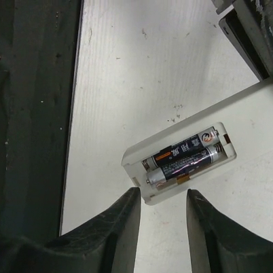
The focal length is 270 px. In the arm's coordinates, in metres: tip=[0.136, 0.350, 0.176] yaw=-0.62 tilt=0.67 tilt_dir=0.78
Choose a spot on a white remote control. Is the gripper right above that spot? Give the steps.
White remote control: pixel (250, 125)
Going straight down, the gripper lands at: (159, 187)
Gap right in the picture ≈ 0.053 m
Gap up in the picture ≈ 0.038 m
Picture right, in the arm's axes = (cos(yaw), sin(yaw)) = (cos(-0.62), sin(-0.62)) = (0.814, -0.581)
Picture up, in the arm's axes = (-sin(yaw), cos(yaw)) = (0.581, 0.814)
Move = gap right * picture right + gap up * picture up = 0.053 * (0.814, -0.581) + 0.038 * (0.581, 0.814) = (0.065, 0.000) m
New position = tip + move = (0.136, 0.350) + (0.065, 0.000) = (0.201, 0.350) m
Length of the move = sqrt(0.065^2 + 0.000^2) = 0.065 m
Lined up (within 0.02 m)? 0.065 >= 0.02, so no
